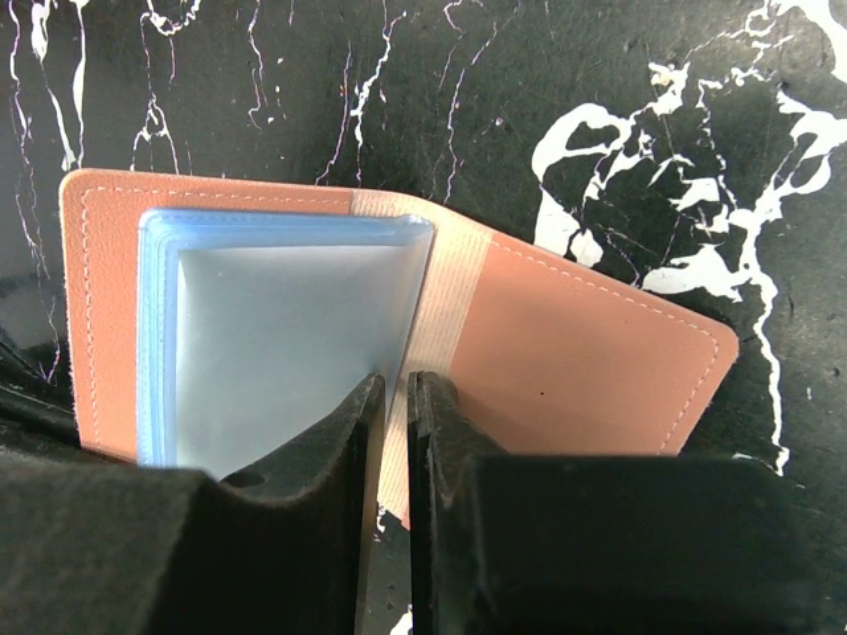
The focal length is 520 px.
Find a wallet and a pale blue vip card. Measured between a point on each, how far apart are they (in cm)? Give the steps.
Wallet: pixel (565, 360), depth ≈ 12.9 cm
Pale blue vip card: pixel (269, 311), depth ≈ 13.0 cm
Offset across the image ≈ 7.5 cm
Depth offset = 13.0 - 12.9 = 0.1 cm
Total distance = sqrt(offset across the image^2 + depth offset^2) = sqrt(7.5^2 + 0.1^2) = 7.5 cm
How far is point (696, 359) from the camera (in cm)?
11.4
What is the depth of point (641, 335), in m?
0.118
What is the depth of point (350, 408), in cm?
11.5
